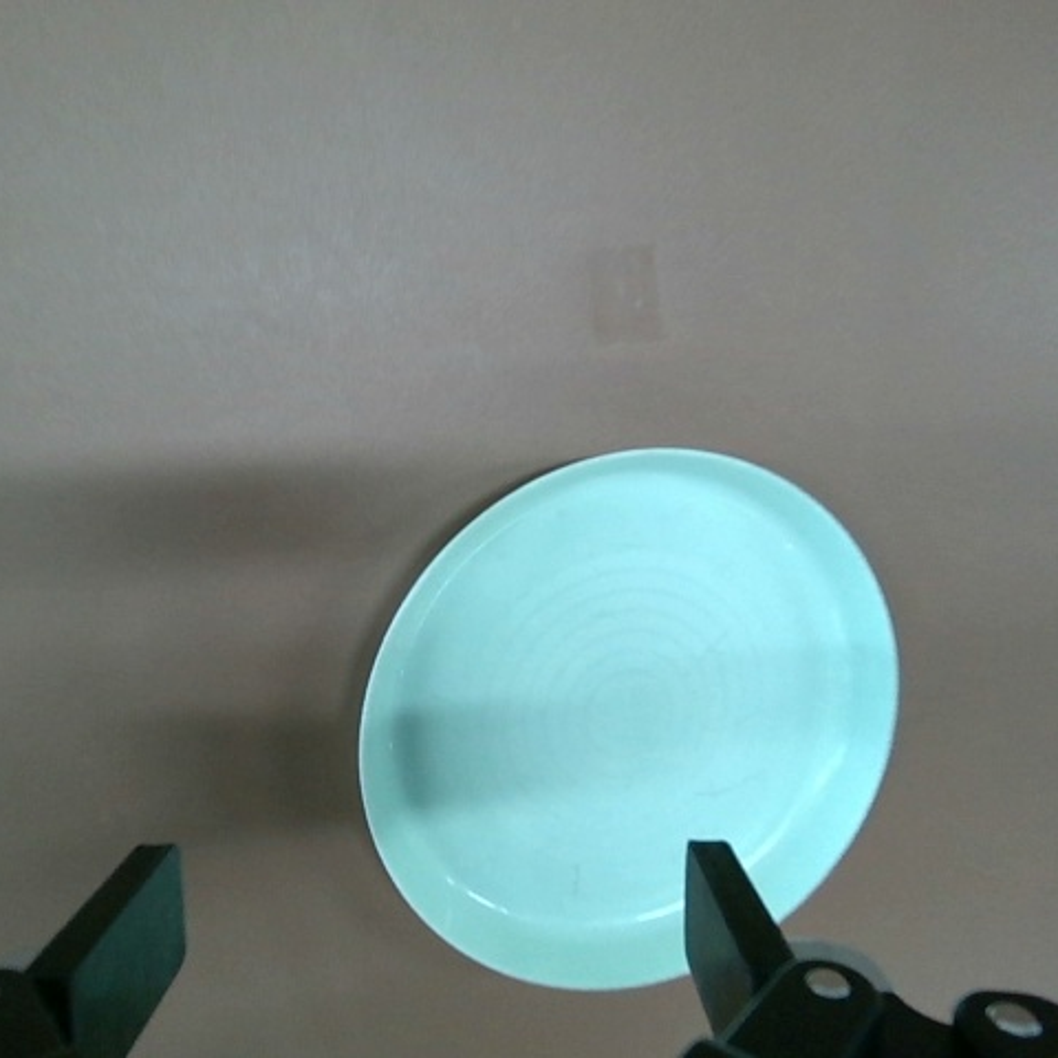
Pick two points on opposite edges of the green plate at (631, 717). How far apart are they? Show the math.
Physical span: about 18.5 cm
Edges: (382, 859), (873, 573)
Span in the image = sqrt((873 - 382)^2 + (859 - 573)^2) = 568 px
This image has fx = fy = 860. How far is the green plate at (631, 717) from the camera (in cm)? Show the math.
Distance = focal length * physical span / span in the image = 860 * 18.5 / 568 = 28.0 cm
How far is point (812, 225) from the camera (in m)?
0.272
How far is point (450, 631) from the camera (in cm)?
26.8
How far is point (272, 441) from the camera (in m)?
0.247
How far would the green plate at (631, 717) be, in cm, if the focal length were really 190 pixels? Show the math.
Distance = focal length * physical span / span in the image = 190 * 18.5 / 568 = 6.2 cm
